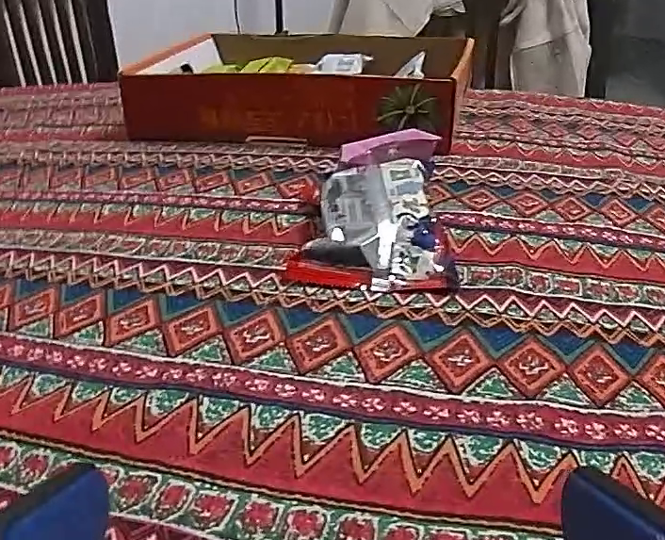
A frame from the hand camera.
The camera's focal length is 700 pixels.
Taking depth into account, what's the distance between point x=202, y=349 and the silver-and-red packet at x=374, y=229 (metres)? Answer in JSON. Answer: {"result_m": 0.127}
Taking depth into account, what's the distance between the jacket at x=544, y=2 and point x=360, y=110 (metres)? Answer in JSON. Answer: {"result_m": 0.909}
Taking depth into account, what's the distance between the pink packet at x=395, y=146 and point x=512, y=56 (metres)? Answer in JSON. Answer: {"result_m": 1.017}
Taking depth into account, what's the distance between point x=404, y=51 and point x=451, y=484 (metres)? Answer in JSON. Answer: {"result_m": 0.625}
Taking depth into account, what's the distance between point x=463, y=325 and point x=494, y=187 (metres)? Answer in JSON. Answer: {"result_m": 0.206}
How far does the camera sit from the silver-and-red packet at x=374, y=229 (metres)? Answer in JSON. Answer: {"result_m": 0.417}
